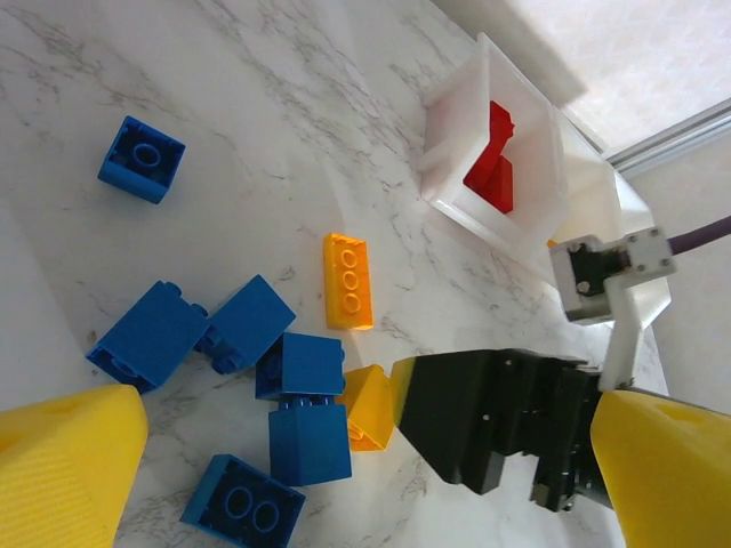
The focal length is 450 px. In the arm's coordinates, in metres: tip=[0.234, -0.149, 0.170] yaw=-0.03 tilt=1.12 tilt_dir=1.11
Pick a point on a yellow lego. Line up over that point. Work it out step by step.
Yellow lego: pixel (346, 254)
Going straight down, the gripper lands at: (143, 445)
Offset right in the picture: about 0.104 m
Offset up in the picture: about 0.132 m
Picture right, in the arm's axes = (cos(yaw), sin(yaw)) = (cos(-0.03), sin(-0.03)) = (1.000, -0.030)
Picture up, in the arm's axes = (-sin(yaw), cos(yaw)) = (0.030, 1.000)
Move = offset right * picture right + offset up * picture up = 0.104 * (1.000, -0.030) + 0.132 * (0.030, 1.000) = (0.108, 0.129) m
New position = tip + move = (0.234, -0.149) + (0.108, 0.129) = (0.342, -0.020) m
Length of the move = sqrt(0.108^2 + 0.129^2) = 0.168 m
Lined up before moving (within 0.02 m)? 0.168 >= 0.02, so no
